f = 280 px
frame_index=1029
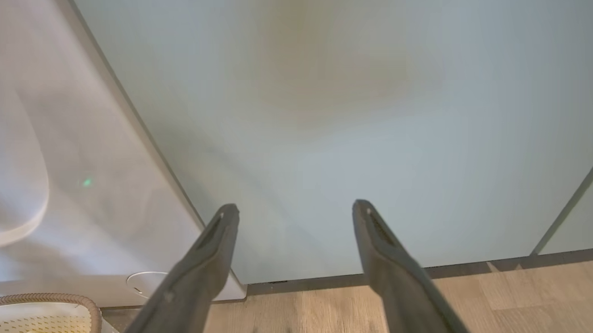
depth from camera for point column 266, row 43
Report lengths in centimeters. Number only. 18.6
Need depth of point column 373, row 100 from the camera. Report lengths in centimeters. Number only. 21.5
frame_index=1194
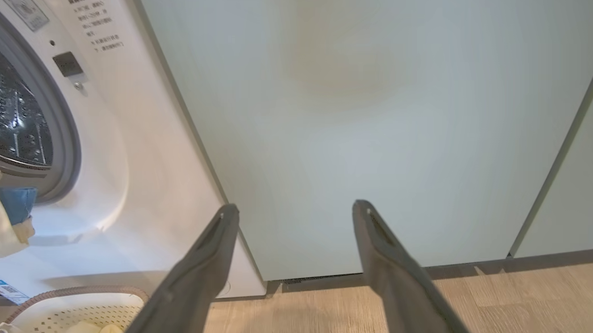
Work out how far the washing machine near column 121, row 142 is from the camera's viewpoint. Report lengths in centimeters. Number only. 31.8
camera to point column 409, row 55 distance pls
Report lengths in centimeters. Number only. 25.7
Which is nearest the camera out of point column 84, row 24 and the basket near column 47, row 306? point column 84, row 24
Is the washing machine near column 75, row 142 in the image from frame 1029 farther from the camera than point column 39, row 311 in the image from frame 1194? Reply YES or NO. NO.
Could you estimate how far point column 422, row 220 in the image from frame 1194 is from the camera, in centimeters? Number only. 39.5
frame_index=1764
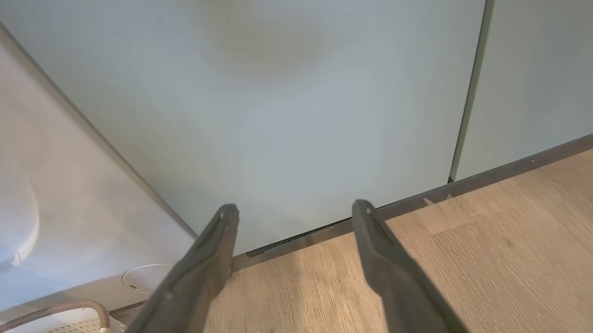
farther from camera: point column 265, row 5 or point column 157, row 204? point column 157, row 204
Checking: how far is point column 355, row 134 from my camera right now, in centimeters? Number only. 35.6
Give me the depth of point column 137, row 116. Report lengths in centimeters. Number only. 27.5
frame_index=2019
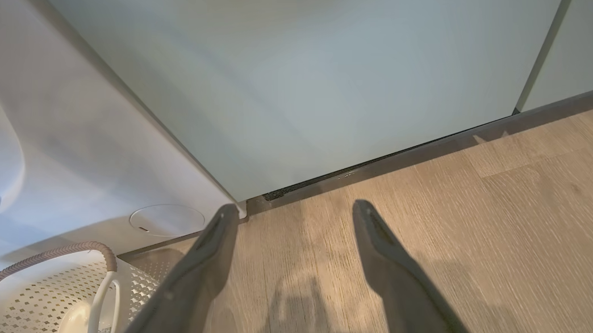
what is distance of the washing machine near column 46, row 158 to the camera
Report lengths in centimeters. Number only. 29.5
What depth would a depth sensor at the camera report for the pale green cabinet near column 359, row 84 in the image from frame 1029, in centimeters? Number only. 20.6
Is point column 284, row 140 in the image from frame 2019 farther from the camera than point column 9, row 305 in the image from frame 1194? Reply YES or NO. NO.
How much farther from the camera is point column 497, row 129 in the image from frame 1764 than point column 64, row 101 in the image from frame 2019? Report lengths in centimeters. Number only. 16.3
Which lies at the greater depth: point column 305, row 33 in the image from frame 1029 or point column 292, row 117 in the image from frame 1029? point column 292, row 117 in the image from frame 1029
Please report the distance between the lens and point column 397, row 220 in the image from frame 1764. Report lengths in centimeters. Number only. 54.9
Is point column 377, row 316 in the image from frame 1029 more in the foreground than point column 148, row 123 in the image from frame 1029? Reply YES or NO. NO.
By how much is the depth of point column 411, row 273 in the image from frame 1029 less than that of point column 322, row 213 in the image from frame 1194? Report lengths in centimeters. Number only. 31.2
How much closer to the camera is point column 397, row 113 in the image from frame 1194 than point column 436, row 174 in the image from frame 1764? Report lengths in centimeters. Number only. 16.1
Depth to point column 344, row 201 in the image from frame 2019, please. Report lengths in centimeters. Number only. 47.8
